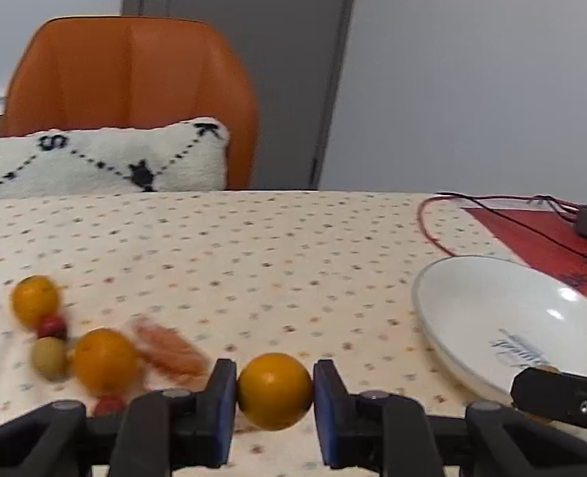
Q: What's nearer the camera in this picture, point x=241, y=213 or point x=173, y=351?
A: The closer one is point x=173, y=351.
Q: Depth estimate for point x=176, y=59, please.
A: About 93.0 cm from the camera.
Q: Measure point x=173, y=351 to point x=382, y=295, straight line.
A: Best guess: 21.4 cm.
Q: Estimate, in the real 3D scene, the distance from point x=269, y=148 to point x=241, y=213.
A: Roughly 159.3 cm.
